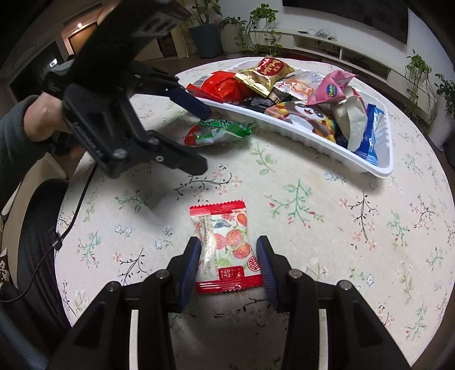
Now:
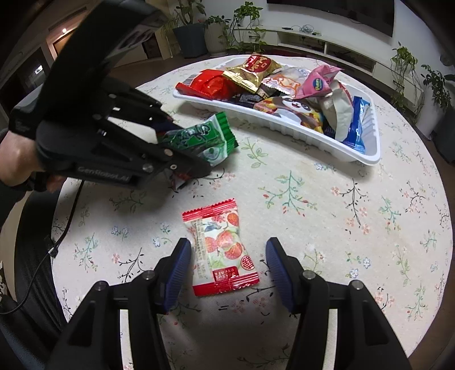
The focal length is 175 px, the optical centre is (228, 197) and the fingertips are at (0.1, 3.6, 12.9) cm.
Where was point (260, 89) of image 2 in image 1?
[272, 93]
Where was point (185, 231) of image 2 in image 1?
[188, 235]
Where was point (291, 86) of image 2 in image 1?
[304, 91]
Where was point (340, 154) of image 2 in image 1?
[351, 164]
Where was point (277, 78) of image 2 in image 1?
[289, 82]
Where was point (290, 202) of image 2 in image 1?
[296, 213]
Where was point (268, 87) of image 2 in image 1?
[280, 91]
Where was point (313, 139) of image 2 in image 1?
[324, 148]
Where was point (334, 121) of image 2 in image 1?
[347, 130]
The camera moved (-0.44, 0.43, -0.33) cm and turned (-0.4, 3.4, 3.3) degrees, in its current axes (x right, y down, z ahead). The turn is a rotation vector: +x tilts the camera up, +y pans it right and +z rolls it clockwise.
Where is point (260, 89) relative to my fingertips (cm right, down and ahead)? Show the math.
Match in image 1: (272, 93)
Lens distortion: too large to triangulate
Depth by eye ≈ 18.7 cm
Right of the camera ≈ 4.1 cm
Down from the camera ≈ -13.6 cm
From the fingertips = (right, down, depth) - fingertips = (4.1, -13.6, 18.7) - (0.1, 3.6, 12.9) = (4.0, -17.2, 5.8) cm
Is that point where the fingertips would close? no
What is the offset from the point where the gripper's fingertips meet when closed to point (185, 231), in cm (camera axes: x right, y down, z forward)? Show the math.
Match in image 1: (188, 235)
Lens distortion: small
With the camera's turn undone = (188, 235) rotated by (0.4, -3.4, -3.3) degrees = (179, 237)
Parallax in x = 179 - 185 = -6 px, too small to triangulate
Depth by eye ≈ 13.8 cm
Right of the camera ≈ -3.5 cm
Down from the camera ≈ 2.8 cm
From the fingertips = (right, down, depth) - fingertips = (-3.5, 2.8, 13.8) - (0.1, 3.6, 12.9) = (-3.6, -0.8, 0.9) cm
Is that point where the fingertips would close? maybe
